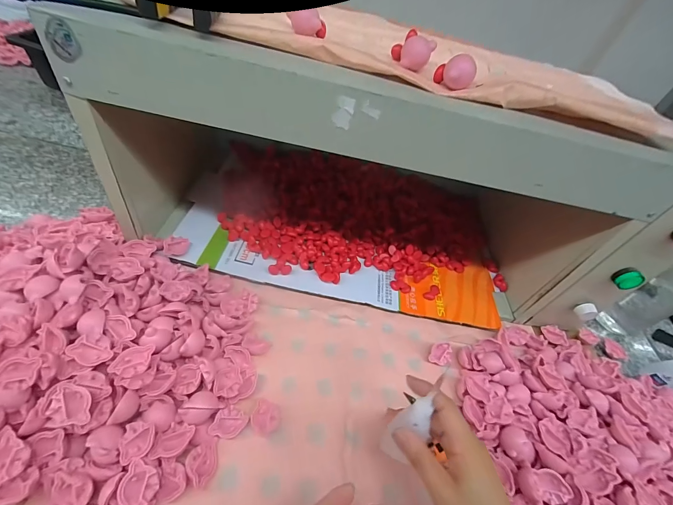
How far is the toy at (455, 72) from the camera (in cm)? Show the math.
Opposite edges: (434, 72), (476, 72)
Physical size ~ 3.9 cm
Size in the image = 476 - 434 = 42 px
Focal length ~ 310 px
Distance = focal length * physical size / size in the image = 310 * 3.9 / 42 = 28.8 cm
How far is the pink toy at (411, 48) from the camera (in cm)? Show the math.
Opposite edges: (421, 35), (402, 67)
Physical size ~ 3.7 cm
Size in the image = sqrt((421 - 402)**2 + (67 - 35)**2) = 37 px
Distance = focal length * physical size / size in the image = 310 * 3.7 / 37 = 31.0 cm
